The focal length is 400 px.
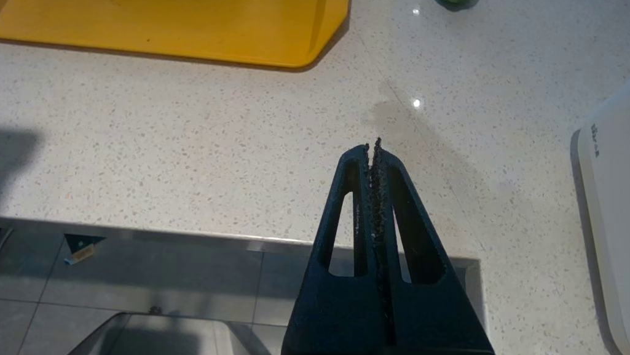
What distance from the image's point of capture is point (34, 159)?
380 millimetres

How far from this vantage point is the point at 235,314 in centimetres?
109.7

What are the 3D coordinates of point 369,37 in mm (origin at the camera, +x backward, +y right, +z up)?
(-446, 62, 158)

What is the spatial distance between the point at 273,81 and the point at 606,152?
12.52 inches

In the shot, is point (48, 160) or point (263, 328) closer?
point (48, 160)

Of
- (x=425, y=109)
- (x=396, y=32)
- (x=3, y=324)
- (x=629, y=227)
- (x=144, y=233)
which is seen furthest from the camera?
(x=3, y=324)

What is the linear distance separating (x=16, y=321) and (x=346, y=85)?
117.9cm

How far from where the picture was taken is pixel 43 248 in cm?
117.9

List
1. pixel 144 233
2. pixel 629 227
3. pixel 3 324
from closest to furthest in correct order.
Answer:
pixel 629 227 < pixel 144 233 < pixel 3 324

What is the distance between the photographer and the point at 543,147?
38.8cm

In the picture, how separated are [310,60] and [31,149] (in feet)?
0.935

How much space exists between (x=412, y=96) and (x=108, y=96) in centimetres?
31.5

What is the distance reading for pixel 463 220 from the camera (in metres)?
0.356

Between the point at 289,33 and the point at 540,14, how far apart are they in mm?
304

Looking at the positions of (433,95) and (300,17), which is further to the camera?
(300,17)

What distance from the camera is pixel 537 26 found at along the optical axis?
45.6cm

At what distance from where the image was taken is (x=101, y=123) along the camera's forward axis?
1.305 feet

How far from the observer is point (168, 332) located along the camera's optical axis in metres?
1.040

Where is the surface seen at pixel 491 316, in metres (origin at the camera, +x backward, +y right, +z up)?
(-0.321, 0.147, -0.116)

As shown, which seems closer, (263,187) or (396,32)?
(263,187)

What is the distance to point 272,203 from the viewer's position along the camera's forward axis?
1.185ft

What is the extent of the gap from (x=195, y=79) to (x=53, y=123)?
0.143m

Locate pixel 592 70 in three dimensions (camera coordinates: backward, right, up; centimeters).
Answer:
(-43.0, 31.3, 12.1)
